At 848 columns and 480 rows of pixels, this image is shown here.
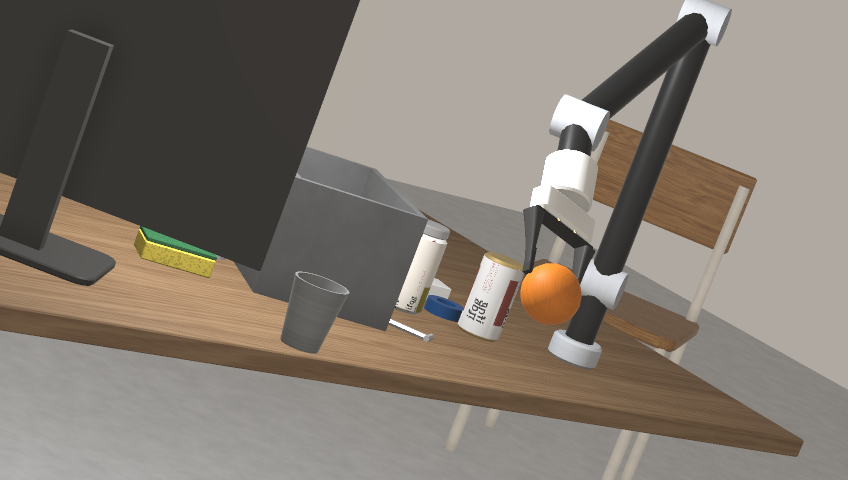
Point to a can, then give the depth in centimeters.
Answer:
[491, 297], 297.7 centimeters

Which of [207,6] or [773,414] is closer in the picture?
[207,6]

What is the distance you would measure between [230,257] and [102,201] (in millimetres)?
174

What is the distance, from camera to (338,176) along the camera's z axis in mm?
3035

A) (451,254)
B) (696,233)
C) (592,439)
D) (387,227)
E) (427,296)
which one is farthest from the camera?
(592,439)

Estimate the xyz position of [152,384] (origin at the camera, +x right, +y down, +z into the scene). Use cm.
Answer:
(-60.2, 32.0, 445.0)

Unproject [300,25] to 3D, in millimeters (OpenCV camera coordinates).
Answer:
(-151, -262, 2455)

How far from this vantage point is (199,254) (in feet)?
8.898

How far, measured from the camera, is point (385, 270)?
278.5cm

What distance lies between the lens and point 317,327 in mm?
2521

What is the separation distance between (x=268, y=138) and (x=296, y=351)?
0.270 m

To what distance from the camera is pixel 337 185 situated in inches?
119.63

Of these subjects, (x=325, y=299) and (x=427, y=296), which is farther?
(x=427, y=296)

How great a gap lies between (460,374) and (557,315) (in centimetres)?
19.5

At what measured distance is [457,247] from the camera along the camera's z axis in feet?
12.125

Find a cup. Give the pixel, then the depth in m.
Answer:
[311, 311], 2.512 m

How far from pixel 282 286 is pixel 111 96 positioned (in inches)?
16.14

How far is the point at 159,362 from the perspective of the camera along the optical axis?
4639 millimetres

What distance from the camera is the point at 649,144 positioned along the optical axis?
299.8 centimetres
